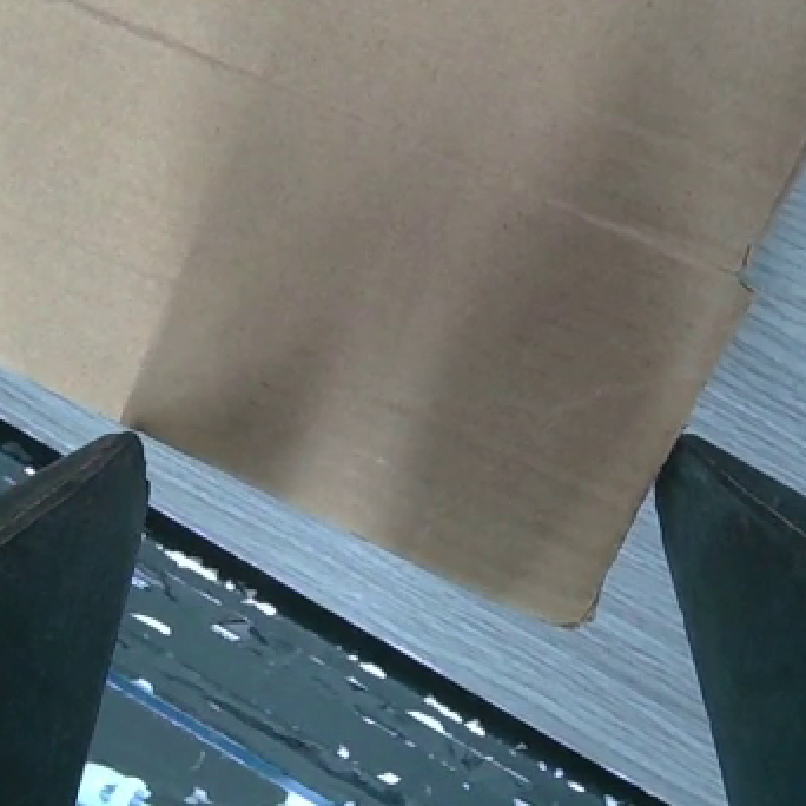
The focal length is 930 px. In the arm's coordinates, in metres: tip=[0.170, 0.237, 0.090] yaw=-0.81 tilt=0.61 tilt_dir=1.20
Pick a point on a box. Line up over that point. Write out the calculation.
Box: pixel (347, 119)
Going straight down, the gripper lands at: (390, 446)
Error right in the picture ~ -0.004 m
Error up in the picture ~ 0.052 m
Picture right, in the arm's axes = (cos(yaw), sin(yaw)) = (cos(-0.81), sin(-0.81)) = (0.689, -0.724)
Picture up, in the arm's axes = (-sin(yaw), cos(yaw)) = (0.724, 0.689)
Move = error right * picture right + error up * picture up = -0.004 * (0.689, -0.724) + 0.052 * (0.724, 0.689) = (0.035, 0.039) m
Target = tip + move = (0.170, 0.237) + (0.035, 0.039) = (0.205, 0.276) m
Length of the move = sqrt(0.035**2 + 0.039**2) = 0.052 m
Lined up to begin with (within 0.02 m)? 0.052 >= 0.02, so no
